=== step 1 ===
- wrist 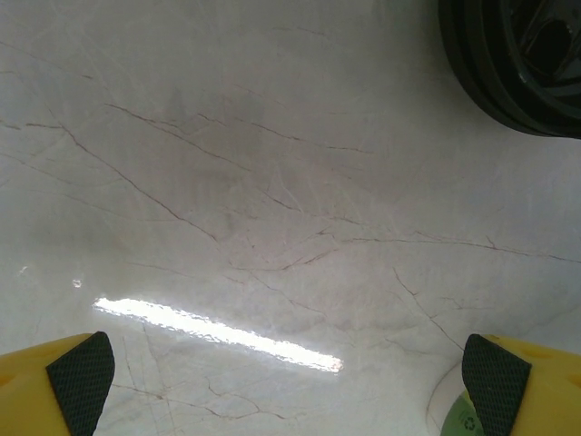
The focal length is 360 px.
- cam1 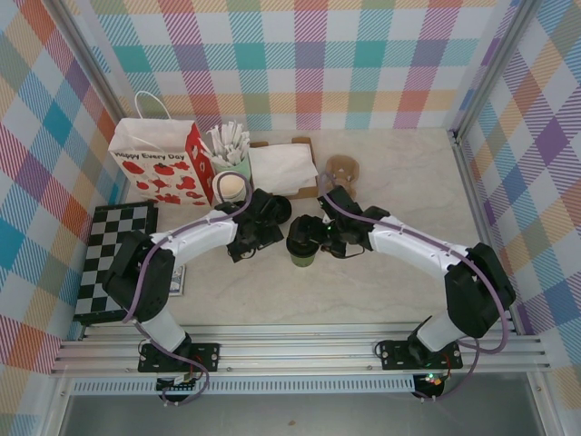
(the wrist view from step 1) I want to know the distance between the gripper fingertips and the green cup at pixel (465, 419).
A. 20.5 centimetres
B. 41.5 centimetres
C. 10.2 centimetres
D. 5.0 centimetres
C. 10.2 centimetres
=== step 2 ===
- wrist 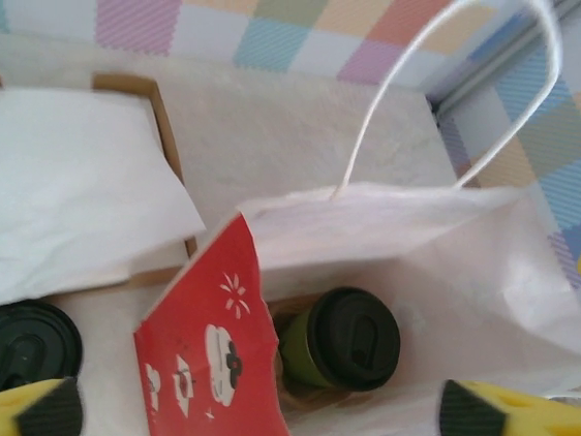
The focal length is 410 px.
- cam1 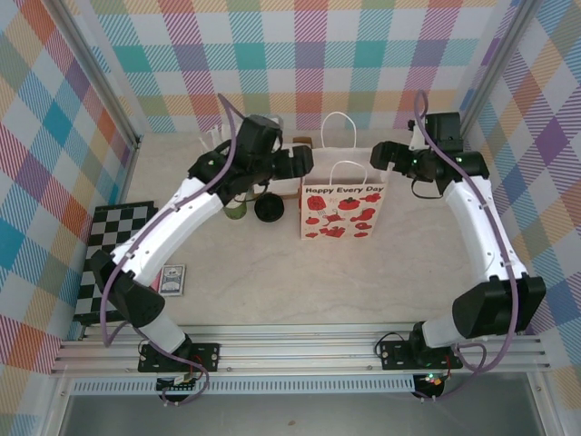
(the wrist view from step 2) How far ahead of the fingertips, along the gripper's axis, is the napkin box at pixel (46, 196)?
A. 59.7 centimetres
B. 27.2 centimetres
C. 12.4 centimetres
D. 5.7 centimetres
B. 27.2 centimetres
